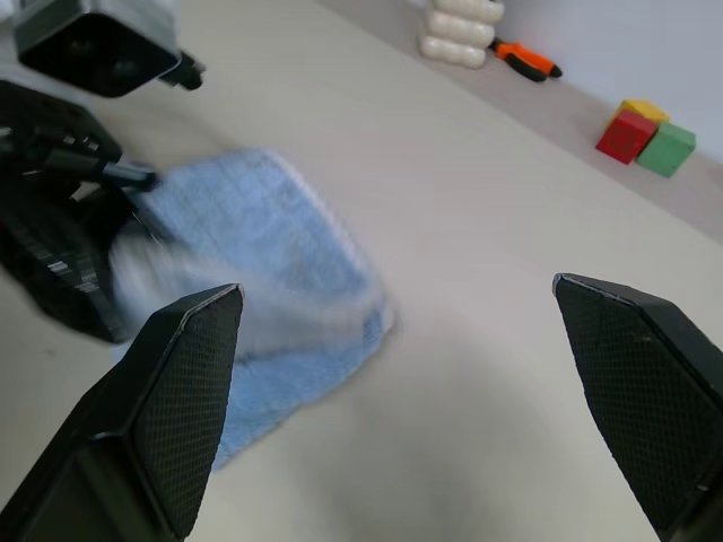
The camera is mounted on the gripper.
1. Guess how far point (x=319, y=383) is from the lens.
The estimated depth of point (x=319, y=383) from the camera is 8.2 inches.
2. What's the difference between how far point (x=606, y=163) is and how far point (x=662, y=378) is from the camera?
Seen from the camera, point (x=606, y=163) lies further off than point (x=662, y=378) by about 15.4 inches.
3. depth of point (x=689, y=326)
The camera is separated from point (x=689, y=326) by 2.8 inches.
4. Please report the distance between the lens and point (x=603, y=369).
The camera's distance to point (x=603, y=369) comes out to 3.3 inches.
